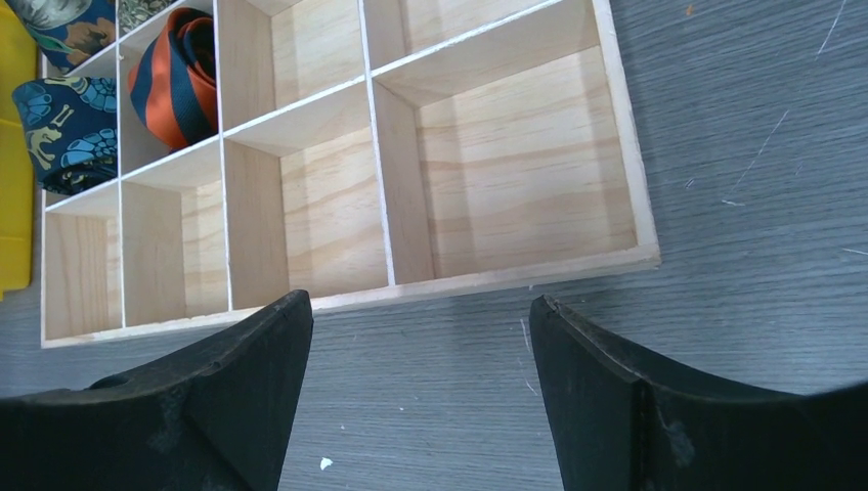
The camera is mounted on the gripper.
**Question:** Suppose you drive the end effector forward by 26 centimetres. Would you still come up short of the blue roll located at (x=62, y=133)?
**Answer:** nope

**Question:** Is the blue roll located at (x=62, y=133) positioned to the left or right of the gripper in this frame?
**Answer:** left

**Question:** State the lateral offset of the orange-striped roll located at (x=173, y=88) with respect to the gripper tips.
**Answer:** left: 15.7 centimetres

